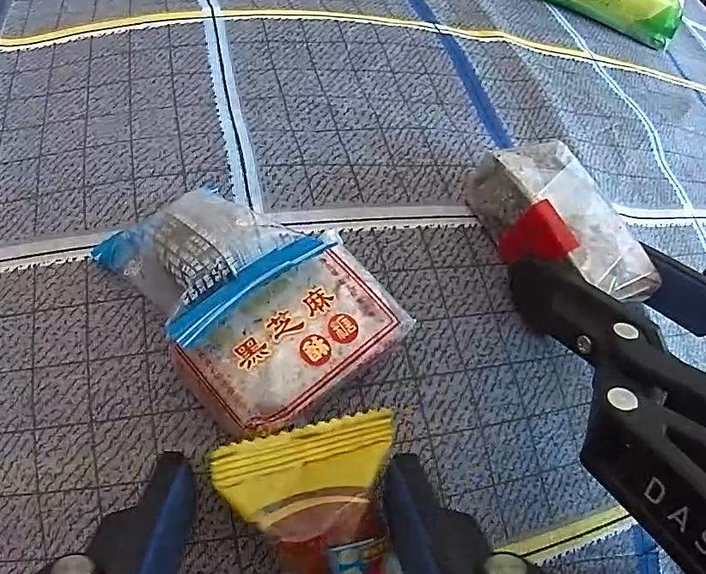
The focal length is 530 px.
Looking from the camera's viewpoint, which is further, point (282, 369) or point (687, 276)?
point (687, 276)

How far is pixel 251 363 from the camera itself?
0.368 feet

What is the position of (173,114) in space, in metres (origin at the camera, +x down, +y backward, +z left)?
(-0.062, -0.172, 0.062)

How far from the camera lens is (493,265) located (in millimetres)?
171

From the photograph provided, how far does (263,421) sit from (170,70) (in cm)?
14.2

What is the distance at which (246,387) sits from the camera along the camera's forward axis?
0.359ft

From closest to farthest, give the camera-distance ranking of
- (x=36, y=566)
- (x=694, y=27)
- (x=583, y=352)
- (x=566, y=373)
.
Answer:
(x=36, y=566) → (x=583, y=352) → (x=566, y=373) → (x=694, y=27)

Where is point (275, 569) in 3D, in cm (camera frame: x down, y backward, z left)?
(6.8, -11.3, 1.7)

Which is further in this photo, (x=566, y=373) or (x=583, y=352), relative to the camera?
(x=566, y=373)

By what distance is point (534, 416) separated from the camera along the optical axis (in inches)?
5.85

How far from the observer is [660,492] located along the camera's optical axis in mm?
83

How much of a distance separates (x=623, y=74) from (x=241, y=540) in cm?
30.5

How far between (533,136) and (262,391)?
16.3 cm

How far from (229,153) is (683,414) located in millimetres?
151

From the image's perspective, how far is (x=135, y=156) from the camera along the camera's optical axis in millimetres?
159

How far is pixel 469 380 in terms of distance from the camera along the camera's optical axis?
0.486 ft

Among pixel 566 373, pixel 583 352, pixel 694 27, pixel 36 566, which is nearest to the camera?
pixel 36 566

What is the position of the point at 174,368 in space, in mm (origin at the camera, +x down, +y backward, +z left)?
(20, -124, 44)

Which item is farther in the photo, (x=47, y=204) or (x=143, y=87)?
(x=143, y=87)

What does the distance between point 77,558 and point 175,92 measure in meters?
0.16

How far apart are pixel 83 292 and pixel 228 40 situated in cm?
12.2

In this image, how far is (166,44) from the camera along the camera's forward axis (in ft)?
0.62

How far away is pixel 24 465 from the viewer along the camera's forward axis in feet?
0.36
